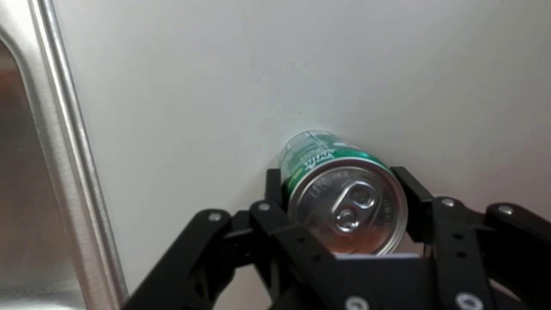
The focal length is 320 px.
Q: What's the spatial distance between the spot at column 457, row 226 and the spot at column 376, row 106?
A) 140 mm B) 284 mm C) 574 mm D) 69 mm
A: A
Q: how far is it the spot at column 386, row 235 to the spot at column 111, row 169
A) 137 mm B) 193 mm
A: B
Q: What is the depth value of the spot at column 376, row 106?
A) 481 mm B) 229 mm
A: B
